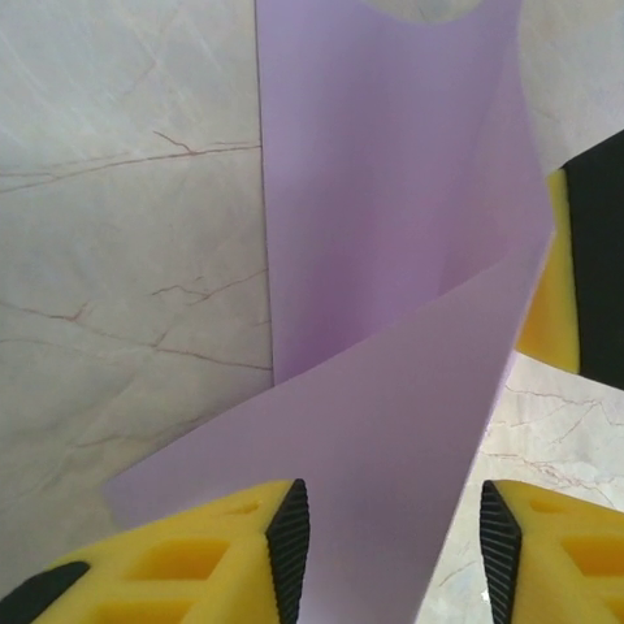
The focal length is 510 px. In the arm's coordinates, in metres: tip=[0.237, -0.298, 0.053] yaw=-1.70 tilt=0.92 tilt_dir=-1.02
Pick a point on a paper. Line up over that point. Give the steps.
Paper: pixel (384, 260)
Where the gripper would land: (315, 483)
Gap right in the picture ≈ 0.030 m
Gap up in the picture ≈ 0.052 m
Picture right, in the arm's axes = (cos(yaw), sin(yaw)) = (cos(-1.70), sin(-1.70)) = (-0.129, -0.992)
Picture up, in the arm's axes = (-sin(yaw), cos(yaw)) = (0.992, -0.129)
Move = gap right × picture right + gap up × picture up = 0.030 × (-0.129, -0.992) + 0.052 × (0.992, -0.129) = (0.048, -0.036) m
New position = tip + move = (0.237, -0.298) + (0.048, -0.036) = (0.285, -0.334) m
Length of the move = √(0.048² + (-0.036)²) = 0.060 m
Already lined up (within 0.02 m)? 0.060 ≥ 0.02, so no
